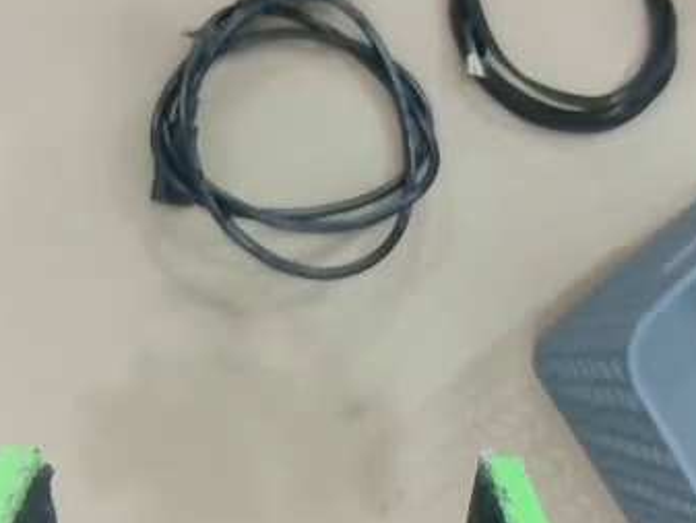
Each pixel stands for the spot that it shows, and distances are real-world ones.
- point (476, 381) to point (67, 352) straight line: 23.0 centimetres
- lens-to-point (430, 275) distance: 42.6 centimetres
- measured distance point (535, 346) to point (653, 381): 8.6 centimetres
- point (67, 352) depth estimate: 38.6 centimetres
